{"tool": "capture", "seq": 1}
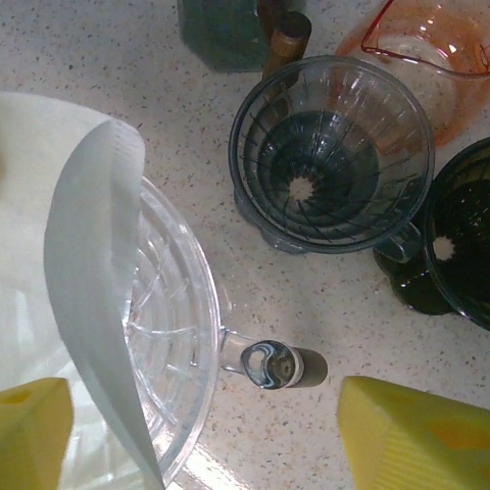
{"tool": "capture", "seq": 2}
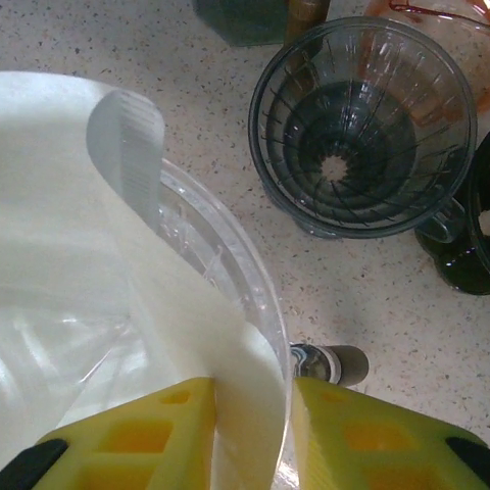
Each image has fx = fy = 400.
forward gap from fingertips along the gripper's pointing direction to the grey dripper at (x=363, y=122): 17.5 centimetres
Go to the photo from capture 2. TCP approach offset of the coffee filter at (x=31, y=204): 2.2 centimetres
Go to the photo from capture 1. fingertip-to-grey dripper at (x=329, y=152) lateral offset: right by 8.3 centimetres
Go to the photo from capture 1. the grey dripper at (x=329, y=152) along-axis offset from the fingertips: 19.1 centimetres
